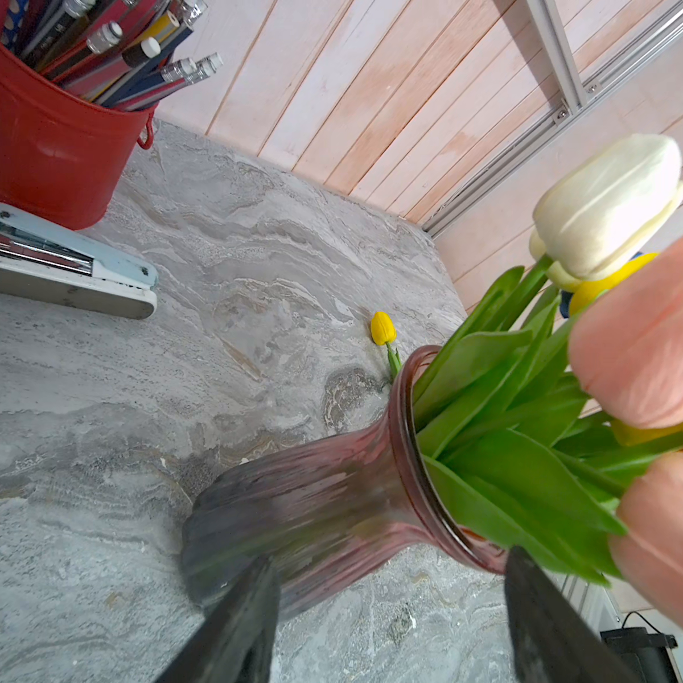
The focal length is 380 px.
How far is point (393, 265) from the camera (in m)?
0.682
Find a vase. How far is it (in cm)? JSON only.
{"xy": [336, 501], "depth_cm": 19.0}
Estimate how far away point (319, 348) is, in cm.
44.8
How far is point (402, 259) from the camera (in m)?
0.722
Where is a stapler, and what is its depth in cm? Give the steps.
Position in the image: (40, 262)
Edges: (53, 302), (71, 230)
Size in pixels = √((71 - 53)² + (302 - 230)²) = 74 px
True size ≈ 4.9 cm
Distance = focal length × true size / size in pixels = 380 × 4.9 / 74 = 25.2 cm
